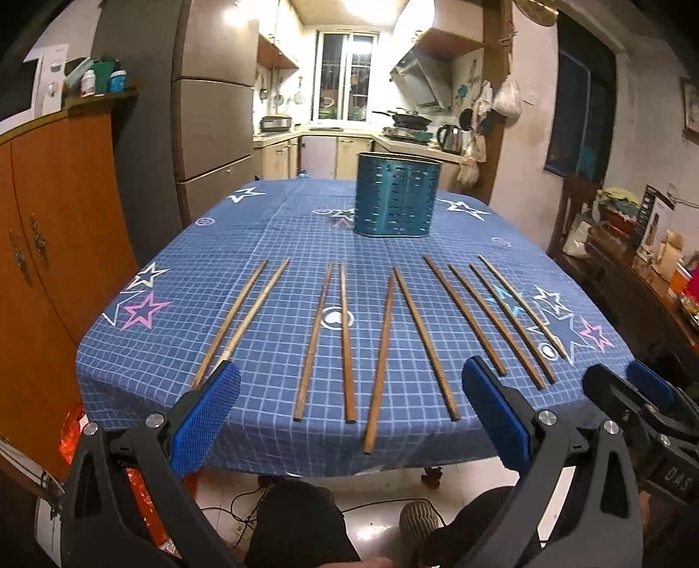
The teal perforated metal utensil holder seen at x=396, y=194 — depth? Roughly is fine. Approximately 423 mm.
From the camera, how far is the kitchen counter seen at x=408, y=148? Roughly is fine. The camera is 1480 mm from the kitchen counter seen at x=408, y=148.
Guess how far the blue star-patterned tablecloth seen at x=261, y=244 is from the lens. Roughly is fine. 415 mm from the camera.
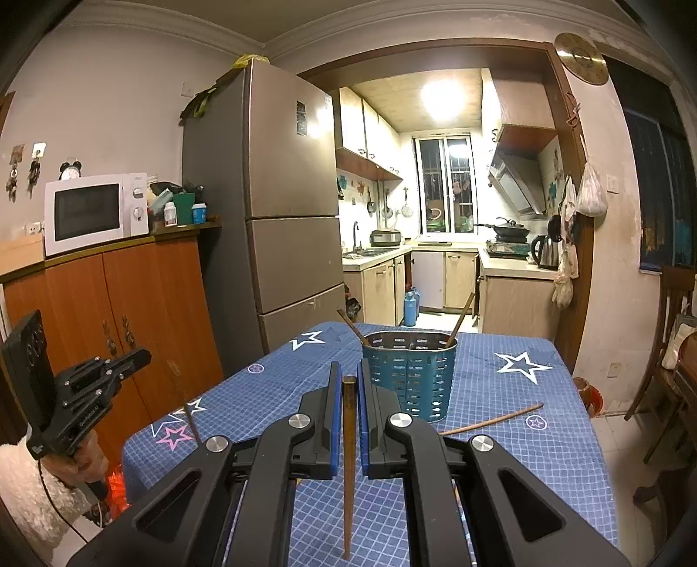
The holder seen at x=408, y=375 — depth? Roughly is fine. Approximately 394 mm.
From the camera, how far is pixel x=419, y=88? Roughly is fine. The camera is 1840 mm from pixel x=419, y=88.
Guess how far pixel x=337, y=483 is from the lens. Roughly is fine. 299 mm from the camera.
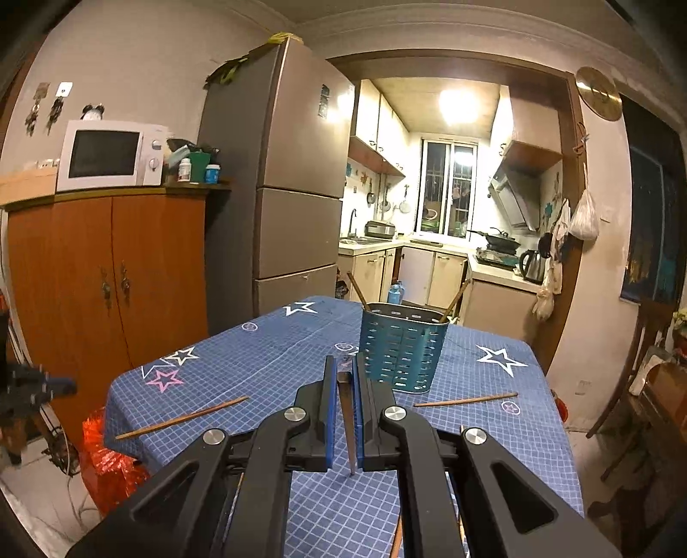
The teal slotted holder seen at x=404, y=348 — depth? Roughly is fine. Approximately 430 mm.
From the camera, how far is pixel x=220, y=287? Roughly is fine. The camera is 1100 mm from pixel x=220, y=287.
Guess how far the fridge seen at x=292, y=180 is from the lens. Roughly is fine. 981 mm from the camera.
